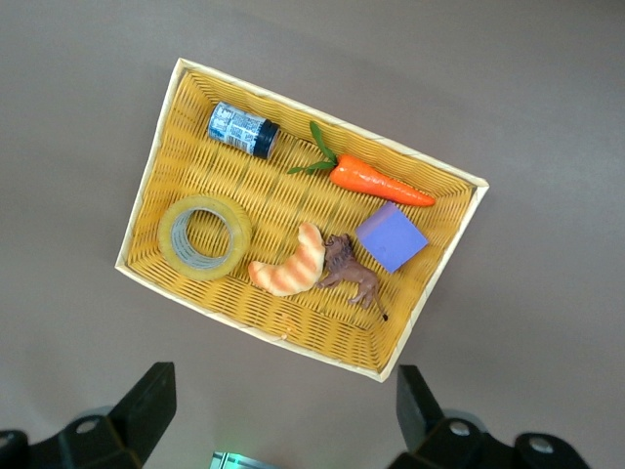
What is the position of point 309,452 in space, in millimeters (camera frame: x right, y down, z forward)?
(-10, 350, 606)

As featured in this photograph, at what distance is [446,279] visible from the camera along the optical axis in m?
0.54

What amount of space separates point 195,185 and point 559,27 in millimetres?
507

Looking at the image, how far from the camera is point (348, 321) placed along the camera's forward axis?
0.55 m

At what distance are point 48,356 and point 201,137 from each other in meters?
0.43

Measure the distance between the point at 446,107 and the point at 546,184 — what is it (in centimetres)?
17.0

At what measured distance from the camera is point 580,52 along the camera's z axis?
1.541ft

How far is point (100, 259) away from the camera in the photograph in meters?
0.56

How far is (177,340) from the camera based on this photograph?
1.891 ft

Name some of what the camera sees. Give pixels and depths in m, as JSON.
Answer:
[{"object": "yellow basket", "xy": [426, 290], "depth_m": 0.473}]

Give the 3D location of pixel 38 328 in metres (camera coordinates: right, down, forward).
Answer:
(-0.431, 0.144, 0.583)

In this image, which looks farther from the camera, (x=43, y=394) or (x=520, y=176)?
(x=43, y=394)

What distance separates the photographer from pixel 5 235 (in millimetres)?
554

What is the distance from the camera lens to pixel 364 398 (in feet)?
1.90

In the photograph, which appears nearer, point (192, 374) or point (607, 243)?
point (607, 243)

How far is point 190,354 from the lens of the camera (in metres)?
0.58

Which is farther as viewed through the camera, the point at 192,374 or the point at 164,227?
the point at 192,374

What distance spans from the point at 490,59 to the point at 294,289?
390mm
